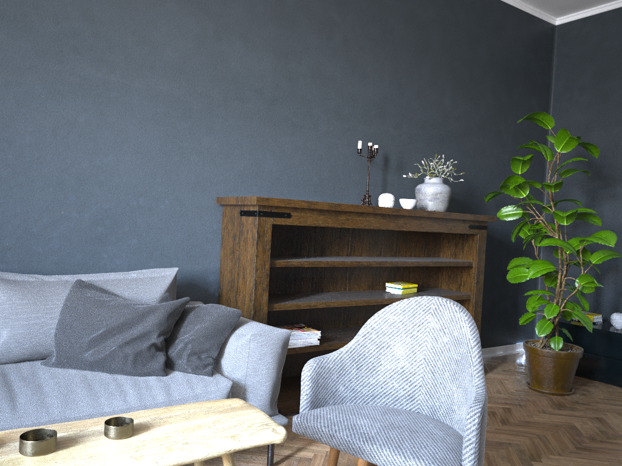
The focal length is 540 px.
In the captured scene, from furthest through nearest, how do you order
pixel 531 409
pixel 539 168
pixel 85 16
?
pixel 539 168, pixel 531 409, pixel 85 16

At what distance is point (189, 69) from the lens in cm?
290

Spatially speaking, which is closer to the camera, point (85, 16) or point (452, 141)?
point (85, 16)

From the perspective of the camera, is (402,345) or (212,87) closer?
(402,345)

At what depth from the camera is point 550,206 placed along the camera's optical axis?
12.8 feet

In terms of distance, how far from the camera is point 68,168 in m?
2.59

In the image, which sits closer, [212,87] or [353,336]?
[212,87]

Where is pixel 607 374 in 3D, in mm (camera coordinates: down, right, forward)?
(959, 2145, 3893)

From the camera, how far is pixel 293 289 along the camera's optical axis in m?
3.33

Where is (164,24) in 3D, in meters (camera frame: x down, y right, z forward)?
(-1.14, -0.76, 2.81)

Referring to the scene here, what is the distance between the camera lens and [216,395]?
6.81 feet

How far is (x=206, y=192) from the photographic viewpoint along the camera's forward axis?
9.85 feet

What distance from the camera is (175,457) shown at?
44.6 inches

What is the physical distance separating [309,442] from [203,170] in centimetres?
153

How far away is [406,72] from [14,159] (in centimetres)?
259

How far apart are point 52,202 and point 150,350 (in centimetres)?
96

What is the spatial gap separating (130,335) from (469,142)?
314 centimetres

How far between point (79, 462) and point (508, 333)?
4243mm

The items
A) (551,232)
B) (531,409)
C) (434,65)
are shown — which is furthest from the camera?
(434,65)

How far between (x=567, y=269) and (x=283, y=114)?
7.15ft

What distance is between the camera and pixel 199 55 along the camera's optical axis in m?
2.93

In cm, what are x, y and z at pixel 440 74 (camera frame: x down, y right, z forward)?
(-125, 97, 402)

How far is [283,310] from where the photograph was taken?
3288 mm
